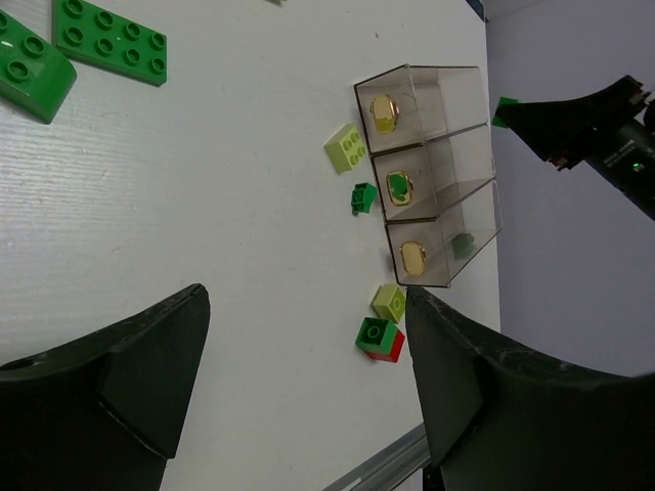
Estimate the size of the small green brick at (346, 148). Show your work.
True size ≈ 3.7 cm
Edges: (337, 132), (355, 165)
Size in pixels = √((355 − 337)² + (165 − 132)²) = 38 px
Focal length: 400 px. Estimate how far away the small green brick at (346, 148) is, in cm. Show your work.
Depth = focal length × true size ÷ size in pixels = 400 × 3.7 ÷ 38 = 38.9 cm
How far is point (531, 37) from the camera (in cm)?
77.3
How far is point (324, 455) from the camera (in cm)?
37.9
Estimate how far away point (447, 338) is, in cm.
9.7
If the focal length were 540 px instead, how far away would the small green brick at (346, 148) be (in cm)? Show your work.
Depth = focal length × true size ÷ size in pixels = 540 × 3.7 ÷ 38 = 52.6 cm
